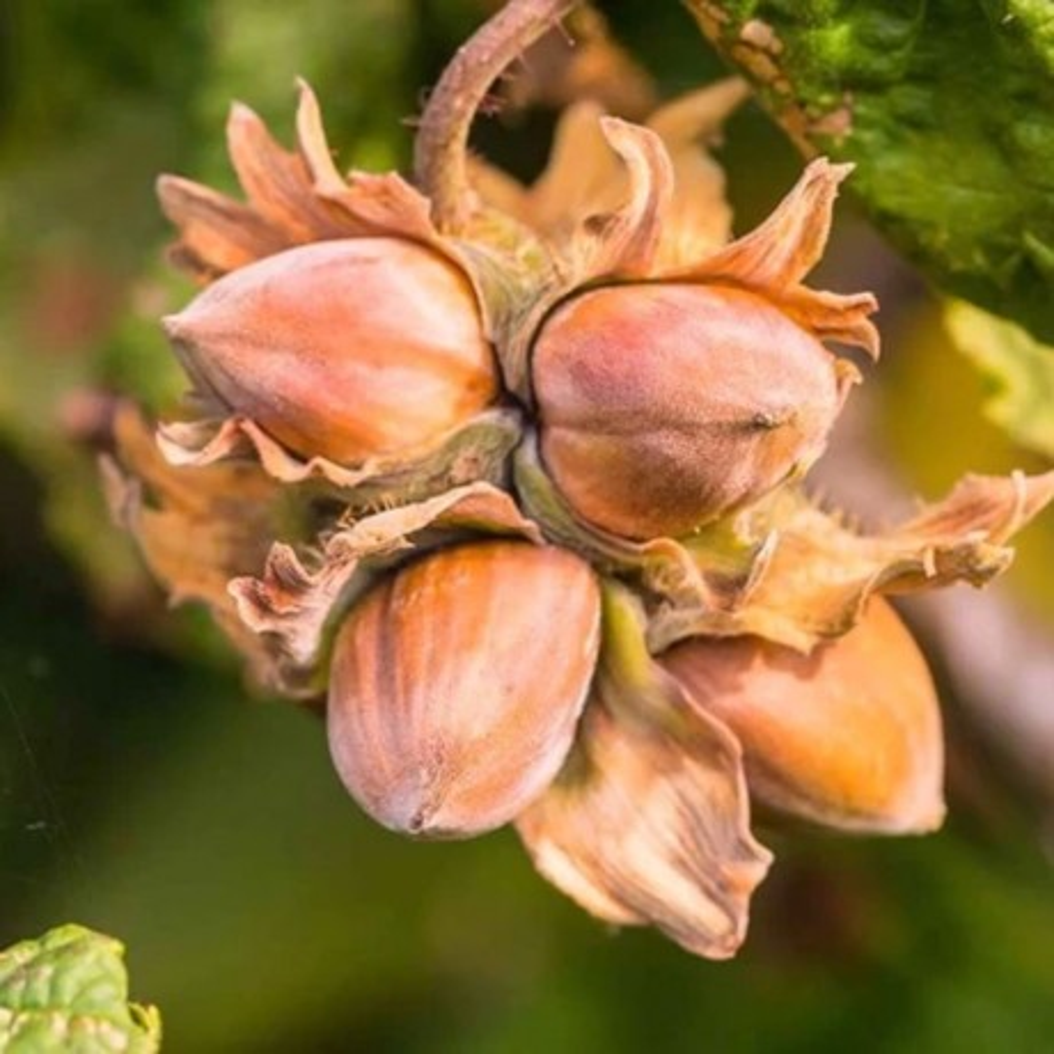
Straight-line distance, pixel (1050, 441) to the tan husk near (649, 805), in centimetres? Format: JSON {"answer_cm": 5.2}
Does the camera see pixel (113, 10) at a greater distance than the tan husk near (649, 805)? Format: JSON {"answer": true}
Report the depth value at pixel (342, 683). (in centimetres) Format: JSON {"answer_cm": 21.9}
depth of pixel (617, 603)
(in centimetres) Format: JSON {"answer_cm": 22.0}
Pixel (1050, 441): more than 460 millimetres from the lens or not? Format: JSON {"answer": false}
